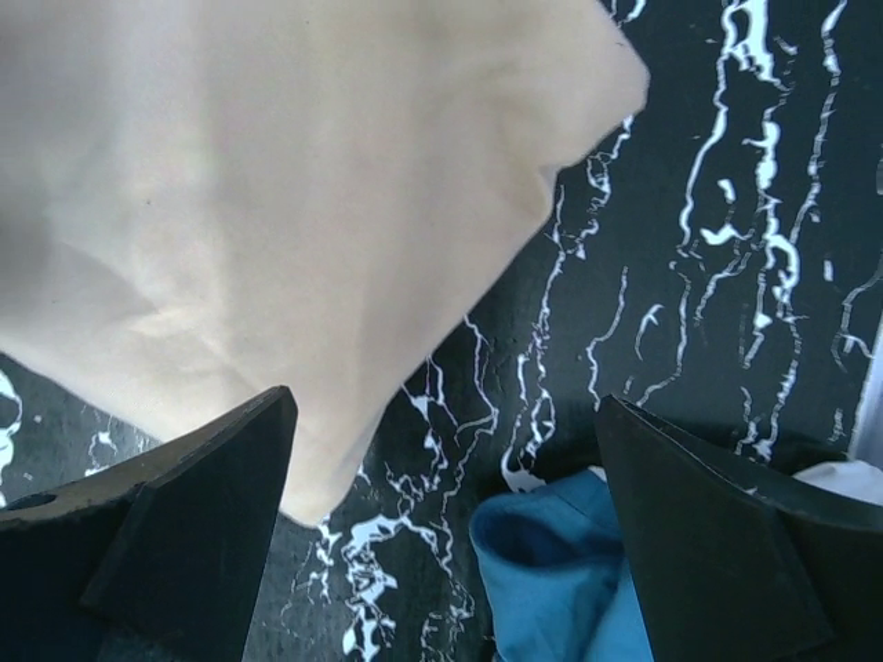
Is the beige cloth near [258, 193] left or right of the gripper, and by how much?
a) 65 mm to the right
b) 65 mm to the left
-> b)
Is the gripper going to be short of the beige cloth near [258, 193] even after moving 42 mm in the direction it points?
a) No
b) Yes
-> b)
